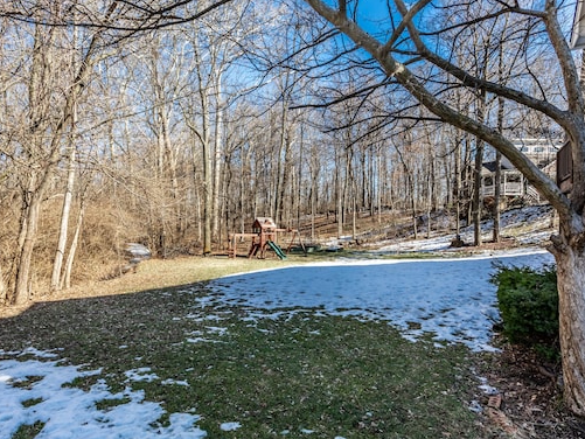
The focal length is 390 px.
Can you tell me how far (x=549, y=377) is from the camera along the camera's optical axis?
386 centimetres

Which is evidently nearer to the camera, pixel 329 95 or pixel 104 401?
pixel 104 401

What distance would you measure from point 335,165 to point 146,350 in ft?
95.2

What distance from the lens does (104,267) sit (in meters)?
12.0

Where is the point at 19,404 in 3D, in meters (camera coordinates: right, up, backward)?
(-2.26, -1.53, -3.12)

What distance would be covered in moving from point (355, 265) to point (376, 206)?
86.4 ft

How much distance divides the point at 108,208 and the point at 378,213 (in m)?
22.2

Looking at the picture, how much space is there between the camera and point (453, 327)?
562 centimetres

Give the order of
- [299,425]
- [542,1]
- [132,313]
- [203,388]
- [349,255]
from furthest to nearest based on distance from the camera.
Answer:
[349,255] → [132,313] → [542,1] → [203,388] → [299,425]

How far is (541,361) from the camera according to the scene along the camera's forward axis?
4.25 m

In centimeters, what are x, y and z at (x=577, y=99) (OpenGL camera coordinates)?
(247, 104, -353)

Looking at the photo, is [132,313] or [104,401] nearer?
[104,401]

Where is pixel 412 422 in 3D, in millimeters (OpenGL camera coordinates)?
(923, -1562, -3049)

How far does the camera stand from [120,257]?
42.4ft

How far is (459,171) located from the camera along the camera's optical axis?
19526 mm

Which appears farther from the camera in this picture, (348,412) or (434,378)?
(434,378)

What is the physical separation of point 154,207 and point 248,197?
24494 mm

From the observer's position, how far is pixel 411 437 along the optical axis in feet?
9.33

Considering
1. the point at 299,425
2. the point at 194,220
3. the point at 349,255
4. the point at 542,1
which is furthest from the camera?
the point at 194,220

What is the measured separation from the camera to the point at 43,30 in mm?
6679

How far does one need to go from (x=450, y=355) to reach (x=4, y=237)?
29.4 ft

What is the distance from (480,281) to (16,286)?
9.31 meters

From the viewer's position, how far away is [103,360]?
13.8 feet
